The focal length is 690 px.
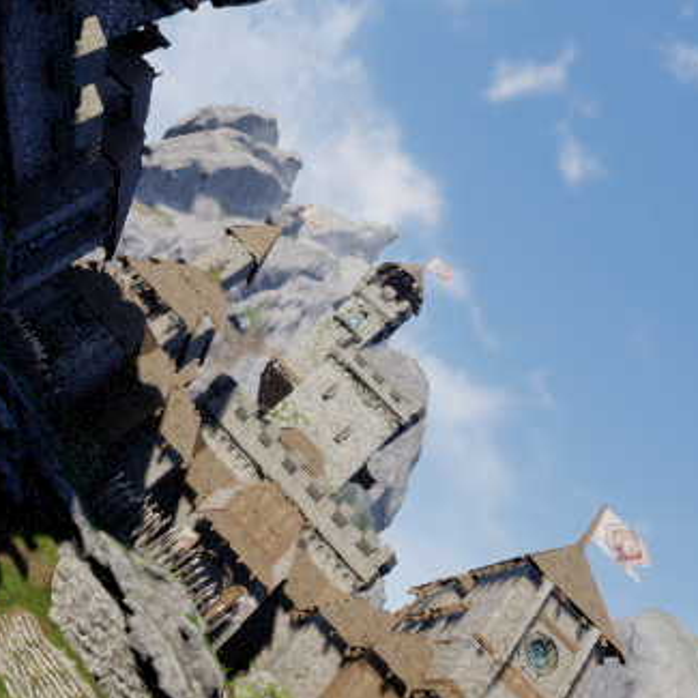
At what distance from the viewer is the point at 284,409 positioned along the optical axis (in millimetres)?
67343

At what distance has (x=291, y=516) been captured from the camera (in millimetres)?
43012

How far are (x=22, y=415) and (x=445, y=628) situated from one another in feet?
91.4

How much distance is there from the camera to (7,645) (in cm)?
2552

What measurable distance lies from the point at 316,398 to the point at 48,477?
40.4 m

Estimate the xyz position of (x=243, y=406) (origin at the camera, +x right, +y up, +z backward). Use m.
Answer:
(-9.29, -4.71, -59.68)

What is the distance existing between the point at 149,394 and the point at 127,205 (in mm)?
11752

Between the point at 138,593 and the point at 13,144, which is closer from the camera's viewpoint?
the point at 13,144

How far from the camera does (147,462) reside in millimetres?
41257

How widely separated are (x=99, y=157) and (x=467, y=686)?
3080cm

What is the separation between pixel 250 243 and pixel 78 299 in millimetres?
21716

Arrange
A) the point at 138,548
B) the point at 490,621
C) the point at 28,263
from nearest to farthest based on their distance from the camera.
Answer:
the point at 28,263, the point at 138,548, the point at 490,621

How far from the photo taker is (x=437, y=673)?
38510mm

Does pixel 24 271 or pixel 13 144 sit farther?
pixel 24 271

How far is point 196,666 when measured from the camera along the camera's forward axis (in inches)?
1227

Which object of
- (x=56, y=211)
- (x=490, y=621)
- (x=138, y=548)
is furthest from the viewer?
(x=490, y=621)

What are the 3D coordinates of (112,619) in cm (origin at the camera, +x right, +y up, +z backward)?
(-1016, -1134, -2990)

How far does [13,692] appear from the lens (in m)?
22.7

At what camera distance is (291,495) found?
5688cm

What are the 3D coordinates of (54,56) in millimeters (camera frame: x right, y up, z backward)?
(-8892, 8841, -19535)

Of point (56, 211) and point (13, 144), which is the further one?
point (56, 211)

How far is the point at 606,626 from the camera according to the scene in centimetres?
4054

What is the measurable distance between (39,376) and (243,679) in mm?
19988
